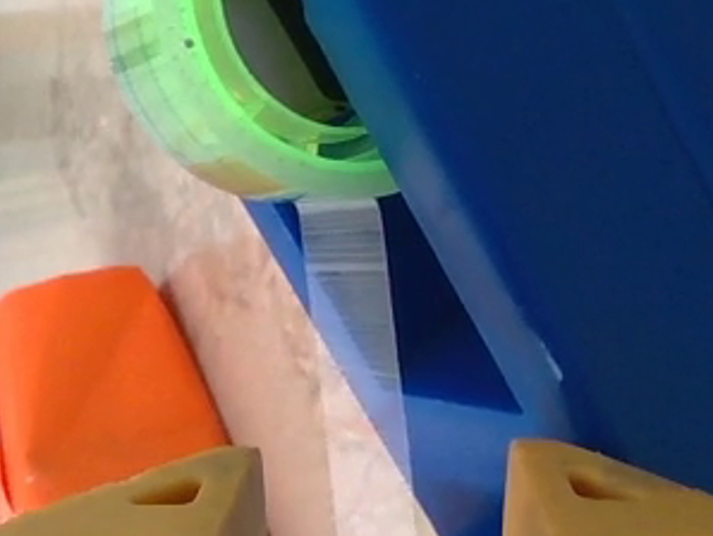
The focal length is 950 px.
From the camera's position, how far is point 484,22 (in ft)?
0.27

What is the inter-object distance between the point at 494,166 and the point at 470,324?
0.04 metres

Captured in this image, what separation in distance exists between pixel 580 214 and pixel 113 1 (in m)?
0.05

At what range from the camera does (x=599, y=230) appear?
0.286 ft

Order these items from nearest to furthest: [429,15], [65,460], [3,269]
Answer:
1. [429,15]
2. [65,460]
3. [3,269]

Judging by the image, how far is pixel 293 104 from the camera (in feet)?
0.29

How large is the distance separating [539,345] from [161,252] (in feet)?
0.99

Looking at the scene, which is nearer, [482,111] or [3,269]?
[482,111]

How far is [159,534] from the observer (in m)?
0.08

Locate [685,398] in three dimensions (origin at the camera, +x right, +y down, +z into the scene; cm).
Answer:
(3.1, 1.2, 9.1)

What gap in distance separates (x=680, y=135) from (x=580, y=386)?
1.03 inches

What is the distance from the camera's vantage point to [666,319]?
0.09m

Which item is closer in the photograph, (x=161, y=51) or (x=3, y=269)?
(x=161, y=51)

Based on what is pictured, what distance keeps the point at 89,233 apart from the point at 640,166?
1.359 feet

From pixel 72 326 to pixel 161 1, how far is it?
0.27 metres

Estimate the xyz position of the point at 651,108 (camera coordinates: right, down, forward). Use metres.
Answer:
(0.028, -0.015, 0.089)

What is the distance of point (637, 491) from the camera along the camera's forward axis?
82 mm

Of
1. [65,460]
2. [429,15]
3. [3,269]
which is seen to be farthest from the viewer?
[3,269]

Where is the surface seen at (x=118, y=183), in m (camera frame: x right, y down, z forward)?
(-0.103, -0.037, 0.409)

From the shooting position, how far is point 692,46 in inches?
3.56

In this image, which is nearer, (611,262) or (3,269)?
(611,262)

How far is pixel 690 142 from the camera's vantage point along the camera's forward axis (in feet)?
0.30

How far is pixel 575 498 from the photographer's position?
8.1cm
